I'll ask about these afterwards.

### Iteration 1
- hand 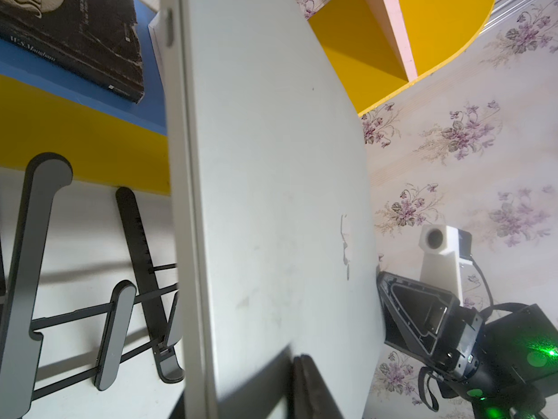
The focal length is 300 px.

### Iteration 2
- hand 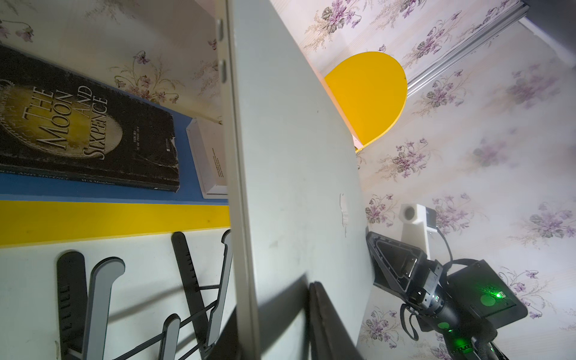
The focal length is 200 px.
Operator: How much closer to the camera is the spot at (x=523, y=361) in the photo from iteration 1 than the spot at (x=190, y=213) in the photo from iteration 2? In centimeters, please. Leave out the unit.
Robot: 16.8
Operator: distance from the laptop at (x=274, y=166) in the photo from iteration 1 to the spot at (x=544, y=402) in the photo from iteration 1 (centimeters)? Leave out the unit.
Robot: 39.8

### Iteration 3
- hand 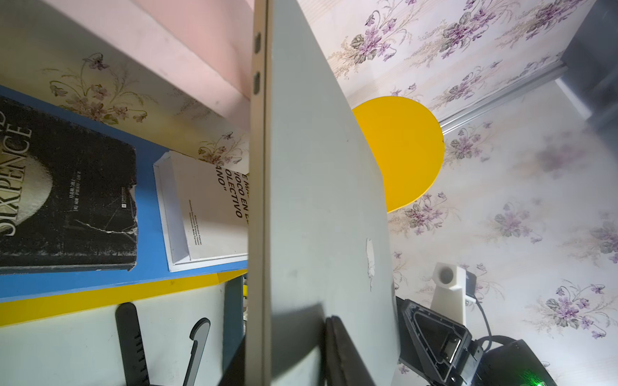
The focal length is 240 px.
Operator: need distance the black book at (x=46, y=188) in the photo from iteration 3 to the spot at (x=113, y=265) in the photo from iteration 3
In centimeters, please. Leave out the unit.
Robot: 9.2

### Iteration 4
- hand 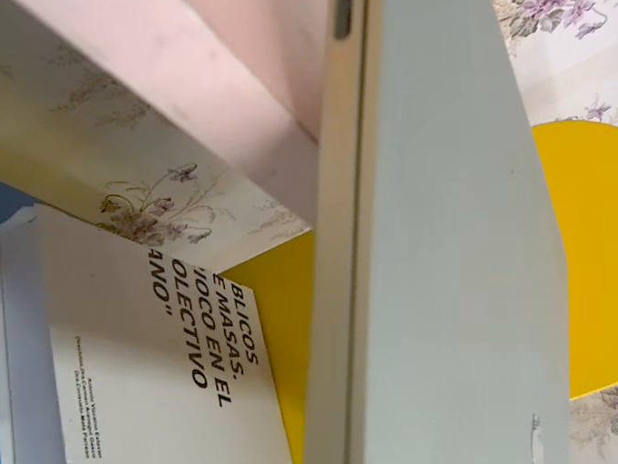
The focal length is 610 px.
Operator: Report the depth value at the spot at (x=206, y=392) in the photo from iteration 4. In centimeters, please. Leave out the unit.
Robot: 42.8
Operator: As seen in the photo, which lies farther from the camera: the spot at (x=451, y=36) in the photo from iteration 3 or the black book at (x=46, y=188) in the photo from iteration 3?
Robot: spot at (x=451, y=36) in the photo from iteration 3
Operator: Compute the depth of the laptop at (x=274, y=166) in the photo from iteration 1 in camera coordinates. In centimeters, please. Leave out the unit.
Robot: 9.2
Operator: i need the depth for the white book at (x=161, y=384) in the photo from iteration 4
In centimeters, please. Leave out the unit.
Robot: 39.3
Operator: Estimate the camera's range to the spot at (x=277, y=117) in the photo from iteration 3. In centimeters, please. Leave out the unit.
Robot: 7.6
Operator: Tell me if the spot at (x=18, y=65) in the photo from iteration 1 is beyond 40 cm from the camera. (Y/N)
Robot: N
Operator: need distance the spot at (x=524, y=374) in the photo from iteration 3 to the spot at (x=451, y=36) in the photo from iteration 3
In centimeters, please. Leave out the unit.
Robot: 51.8
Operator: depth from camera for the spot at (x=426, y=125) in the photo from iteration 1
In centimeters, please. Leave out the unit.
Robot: 81.4
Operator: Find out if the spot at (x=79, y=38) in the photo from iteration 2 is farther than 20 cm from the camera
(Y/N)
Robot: Y
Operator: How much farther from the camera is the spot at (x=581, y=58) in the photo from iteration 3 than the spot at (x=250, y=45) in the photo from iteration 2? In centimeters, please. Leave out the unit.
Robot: 57.1
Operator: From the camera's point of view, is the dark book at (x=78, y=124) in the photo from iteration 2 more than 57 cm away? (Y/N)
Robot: N
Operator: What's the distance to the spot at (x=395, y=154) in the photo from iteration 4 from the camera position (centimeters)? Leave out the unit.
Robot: 7.6
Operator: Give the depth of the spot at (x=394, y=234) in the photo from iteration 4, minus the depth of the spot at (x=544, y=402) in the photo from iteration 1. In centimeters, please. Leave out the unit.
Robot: -25.0
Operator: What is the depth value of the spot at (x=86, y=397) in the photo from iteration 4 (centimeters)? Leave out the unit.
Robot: 33.7
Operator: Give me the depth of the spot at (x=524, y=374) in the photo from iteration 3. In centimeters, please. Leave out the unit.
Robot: 28.9
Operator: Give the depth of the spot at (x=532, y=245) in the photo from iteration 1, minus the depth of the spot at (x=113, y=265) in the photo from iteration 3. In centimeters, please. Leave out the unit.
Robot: 45.8
